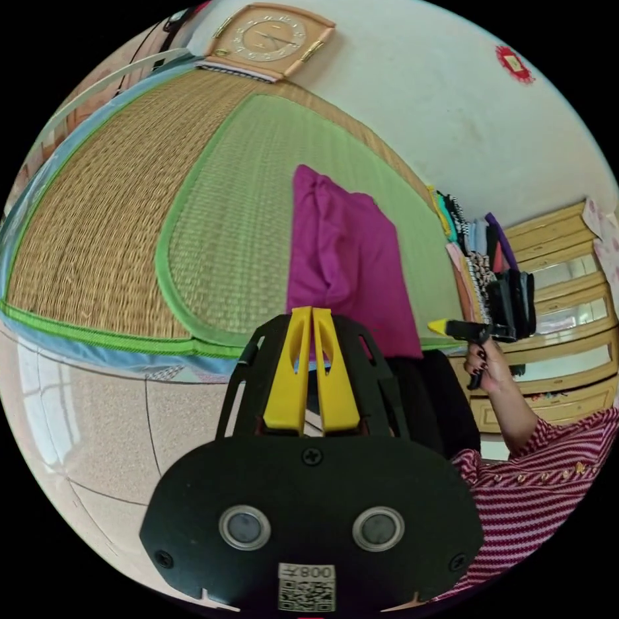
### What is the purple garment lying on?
A woven mat on the bed

### How far is the point seen at (347, 257) from me, looking through this camera? (Unit: cm) Answer in a sentence.
The z-distance from the camera to the point seen at (347, 257) is 28.1 centimeters.

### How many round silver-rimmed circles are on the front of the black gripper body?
There are two round silver-rimmed circles.

### Find the distance between the spot at pixel (448, 273) and the camera. (Unit: cm) Answer in a sentence.
From the lens, the spot at pixel (448, 273) is about 77.3 centimeters away.

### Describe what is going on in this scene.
A purple garment lies on a bed covered with woven mats, and a black gripper with yellow fingers is reaching toward it. A person in a striped top is holding another tool with a yellow tip on the right. A stack of clothes and a light wooden piece of furniture are behind them, next to a pale wall.

